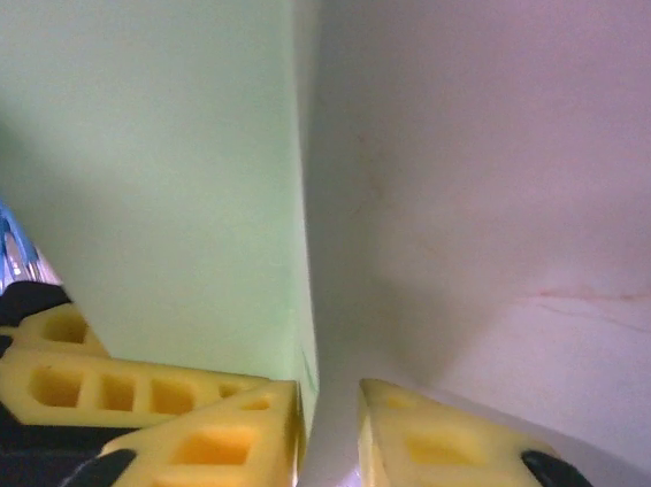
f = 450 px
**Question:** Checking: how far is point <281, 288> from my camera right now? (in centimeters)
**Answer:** ~11 cm.

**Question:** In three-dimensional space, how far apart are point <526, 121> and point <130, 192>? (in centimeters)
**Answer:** ~8 cm.

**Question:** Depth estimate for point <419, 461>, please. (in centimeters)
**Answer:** ~7 cm.

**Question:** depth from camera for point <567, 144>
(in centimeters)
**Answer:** ~7 cm.

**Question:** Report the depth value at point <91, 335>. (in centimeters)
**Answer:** ~11 cm.

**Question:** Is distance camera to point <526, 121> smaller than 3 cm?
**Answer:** No.

